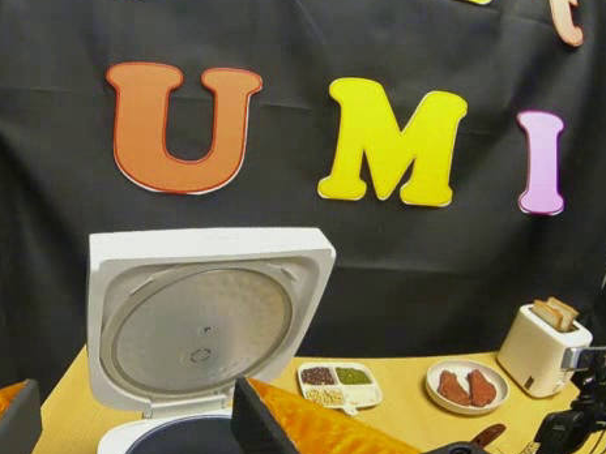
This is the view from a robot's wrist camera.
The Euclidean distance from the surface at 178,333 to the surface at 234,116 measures fifty-seven centimetres.
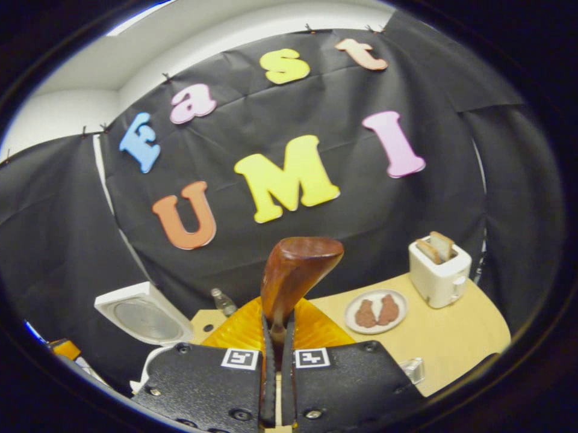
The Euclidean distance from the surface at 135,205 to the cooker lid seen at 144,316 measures sixty centimetres.
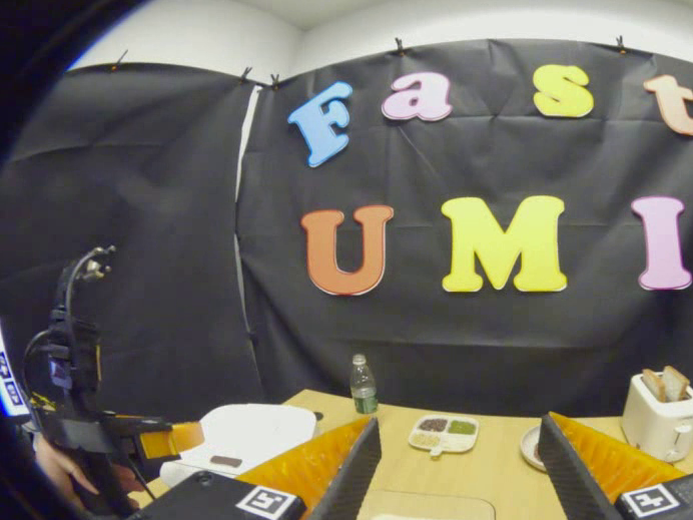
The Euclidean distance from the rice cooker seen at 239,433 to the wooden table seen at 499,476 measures forty-nine centimetres.
